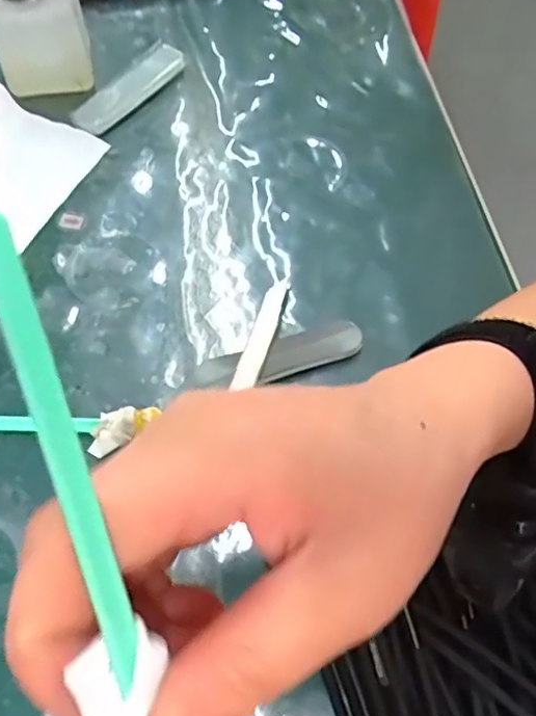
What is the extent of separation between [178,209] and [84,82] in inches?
4.53

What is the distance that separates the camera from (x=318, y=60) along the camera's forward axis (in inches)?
16.29

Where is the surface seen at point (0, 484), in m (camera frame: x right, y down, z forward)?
(-0.119, 0.056, 0.265)

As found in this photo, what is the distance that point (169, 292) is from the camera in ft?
1.033

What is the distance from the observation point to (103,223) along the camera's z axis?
33.5 cm

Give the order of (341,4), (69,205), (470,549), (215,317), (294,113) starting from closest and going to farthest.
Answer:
(470,549), (215,317), (69,205), (294,113), (341,4)

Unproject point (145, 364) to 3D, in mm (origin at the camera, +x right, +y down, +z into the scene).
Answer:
(-61, 3, 295)

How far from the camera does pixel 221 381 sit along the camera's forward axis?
0.284 m

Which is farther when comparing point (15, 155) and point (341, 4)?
point (341, 4)

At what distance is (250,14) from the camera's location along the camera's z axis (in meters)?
0.437

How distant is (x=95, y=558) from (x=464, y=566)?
0.150 m

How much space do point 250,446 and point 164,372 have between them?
0.182m

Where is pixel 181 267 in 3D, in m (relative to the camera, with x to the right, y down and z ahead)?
(-0.047, -0.049, 0.320)

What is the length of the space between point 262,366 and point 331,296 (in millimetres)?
62

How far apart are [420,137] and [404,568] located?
318mm

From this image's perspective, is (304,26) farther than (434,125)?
Yes

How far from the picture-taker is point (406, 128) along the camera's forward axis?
37.9 cm

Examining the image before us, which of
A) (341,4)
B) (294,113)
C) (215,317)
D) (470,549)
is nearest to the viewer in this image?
(470,549)

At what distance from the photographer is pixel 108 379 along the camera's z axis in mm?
290

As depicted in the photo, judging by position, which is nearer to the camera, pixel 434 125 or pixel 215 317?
pixel 215 317

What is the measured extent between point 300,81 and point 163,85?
92 mm

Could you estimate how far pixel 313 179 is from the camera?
13.94 inches

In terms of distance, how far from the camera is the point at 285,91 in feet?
1.285
